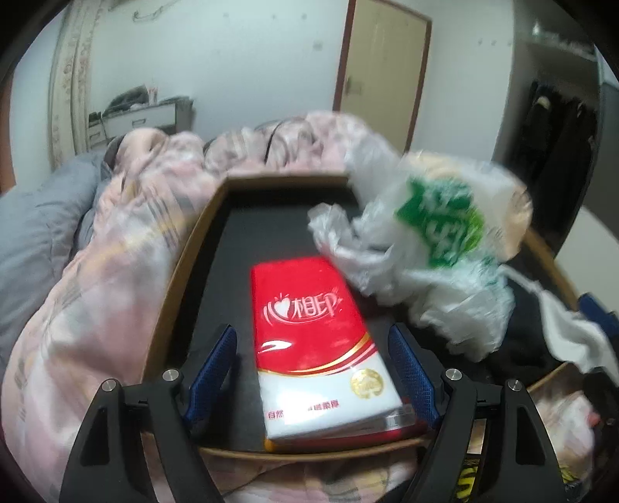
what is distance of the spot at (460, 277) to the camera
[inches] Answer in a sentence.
It's about 4.0 inches away.
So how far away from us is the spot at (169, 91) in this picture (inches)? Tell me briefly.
Roughly 52.7 inches from the viewpoint.
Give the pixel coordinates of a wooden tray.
(181, 271)
